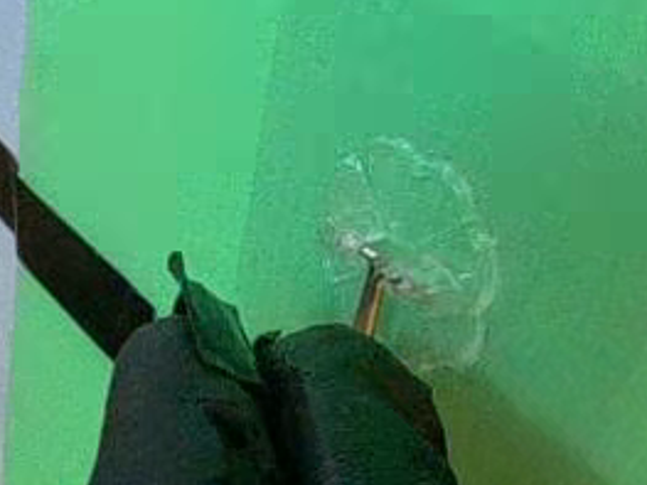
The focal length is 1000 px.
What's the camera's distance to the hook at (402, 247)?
Around 10.9 cm.
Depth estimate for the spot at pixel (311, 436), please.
Around 8.4 cm.
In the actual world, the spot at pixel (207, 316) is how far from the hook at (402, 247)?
Around 2.3 cm.
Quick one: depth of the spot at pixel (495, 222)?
Around 9.9 cm.
